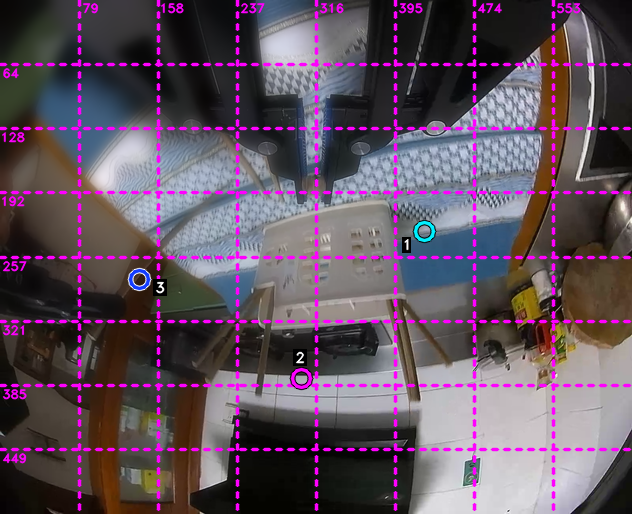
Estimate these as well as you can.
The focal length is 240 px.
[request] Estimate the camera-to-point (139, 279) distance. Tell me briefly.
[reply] The estimated depth of point (139, 279) from the camera is 1.080m.
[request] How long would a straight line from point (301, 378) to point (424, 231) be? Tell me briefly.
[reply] The distance of point (301, 378) from point (424, 231) is about 1.017m.
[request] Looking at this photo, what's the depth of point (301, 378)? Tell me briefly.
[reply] The camera is separated from point (301, 378) by 1.114m.
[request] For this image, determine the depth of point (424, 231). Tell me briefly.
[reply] The camera sees point (424, 231) at a depth of 0.361m.
